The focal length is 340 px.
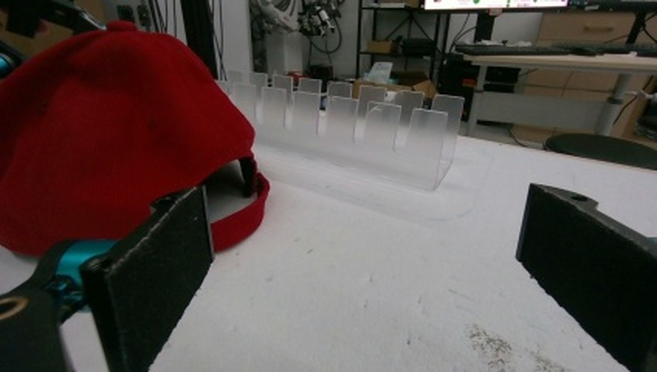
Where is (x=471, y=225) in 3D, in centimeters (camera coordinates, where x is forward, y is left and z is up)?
(23.8, -10.2, -2.8)

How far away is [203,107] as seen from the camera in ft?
0.698

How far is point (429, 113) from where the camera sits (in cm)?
26.0

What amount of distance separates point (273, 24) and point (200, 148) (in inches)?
122.67

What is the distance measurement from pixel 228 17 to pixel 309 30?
940 millimetres

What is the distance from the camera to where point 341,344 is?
15.1 cm

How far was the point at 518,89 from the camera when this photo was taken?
227.1cm

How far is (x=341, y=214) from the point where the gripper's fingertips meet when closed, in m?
0.138

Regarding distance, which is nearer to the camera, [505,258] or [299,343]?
[299,343]

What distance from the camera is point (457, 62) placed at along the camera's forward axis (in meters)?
2.574

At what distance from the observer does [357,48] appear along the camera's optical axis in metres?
2.984

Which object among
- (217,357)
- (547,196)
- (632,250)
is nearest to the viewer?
(632,250)

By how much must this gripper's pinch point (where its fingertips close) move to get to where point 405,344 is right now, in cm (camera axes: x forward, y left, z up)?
(3.9, -2.6, -6.6)

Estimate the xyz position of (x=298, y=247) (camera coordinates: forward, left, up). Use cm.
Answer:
(21.4, 1.9, -3.9)

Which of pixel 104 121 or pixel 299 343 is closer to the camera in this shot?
pixel 299 343

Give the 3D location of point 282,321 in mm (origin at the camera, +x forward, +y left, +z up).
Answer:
(162, 22, -66)

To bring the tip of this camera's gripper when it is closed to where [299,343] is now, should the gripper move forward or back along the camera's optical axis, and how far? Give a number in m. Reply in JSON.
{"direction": "forward", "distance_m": 0.039}

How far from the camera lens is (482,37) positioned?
1.627 m

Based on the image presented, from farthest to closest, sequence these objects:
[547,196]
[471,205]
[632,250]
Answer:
[471,205] → [547,196] → [632,250]

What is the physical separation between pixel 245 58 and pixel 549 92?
206.4 cm

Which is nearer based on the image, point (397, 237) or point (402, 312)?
point (402, 312)

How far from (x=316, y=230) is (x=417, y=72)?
2.911m

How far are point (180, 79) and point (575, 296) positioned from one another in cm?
21.6

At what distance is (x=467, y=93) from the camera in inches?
102.22

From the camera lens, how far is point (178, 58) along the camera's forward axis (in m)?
0.212

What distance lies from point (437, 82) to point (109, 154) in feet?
9.395

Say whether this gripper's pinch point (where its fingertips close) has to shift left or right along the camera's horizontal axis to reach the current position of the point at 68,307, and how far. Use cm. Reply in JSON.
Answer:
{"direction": "left", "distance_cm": 5.4}
